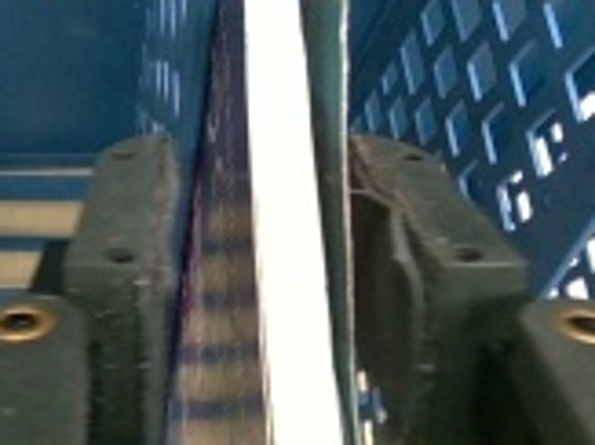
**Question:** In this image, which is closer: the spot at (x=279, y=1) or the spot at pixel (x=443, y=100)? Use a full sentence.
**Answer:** For the spot at (x=279, y=1) versus the spot at pixel (x=443, y=100), closer to the camera is the spot at (x=279, y=1).

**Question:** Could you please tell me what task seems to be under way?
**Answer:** Gripping a thin, flat item.

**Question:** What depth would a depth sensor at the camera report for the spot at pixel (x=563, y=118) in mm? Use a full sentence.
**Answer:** From the lens, the spot at pixel (x=563, y=118) is about 175 mm away.

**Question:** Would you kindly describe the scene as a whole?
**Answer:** Two dark gripper jaws are on either side of something thin and upright, with a bright white strip along it. Blue plastic surfaces surround them, and the one on the right has a lattice of diamond-shaped holes. Pale and blue stripes can be seen on the left.

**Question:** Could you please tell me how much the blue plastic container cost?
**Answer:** Sorry, the photo can't tell me that.

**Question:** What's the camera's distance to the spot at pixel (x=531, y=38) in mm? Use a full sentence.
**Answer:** The range from the camera to the spot at pixel (x=531, y=38) is 186 mm.

